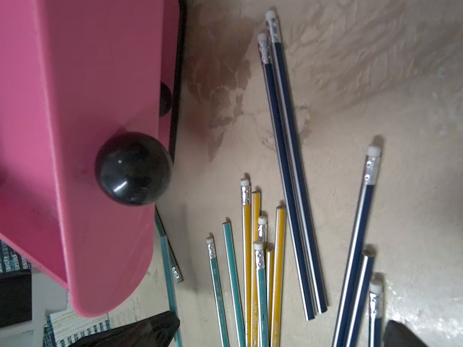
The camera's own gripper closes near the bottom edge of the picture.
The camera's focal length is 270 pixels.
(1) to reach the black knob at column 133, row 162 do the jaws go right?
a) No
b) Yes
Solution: a
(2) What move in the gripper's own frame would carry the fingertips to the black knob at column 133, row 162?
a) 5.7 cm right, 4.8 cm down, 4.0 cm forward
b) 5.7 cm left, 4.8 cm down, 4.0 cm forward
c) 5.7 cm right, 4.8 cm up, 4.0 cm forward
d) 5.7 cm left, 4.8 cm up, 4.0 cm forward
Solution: d
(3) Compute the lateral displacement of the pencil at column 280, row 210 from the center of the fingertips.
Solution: 0.7 cm right
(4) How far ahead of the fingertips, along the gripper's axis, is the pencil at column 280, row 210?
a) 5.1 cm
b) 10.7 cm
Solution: b
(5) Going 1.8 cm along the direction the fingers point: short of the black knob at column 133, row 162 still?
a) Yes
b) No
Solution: a
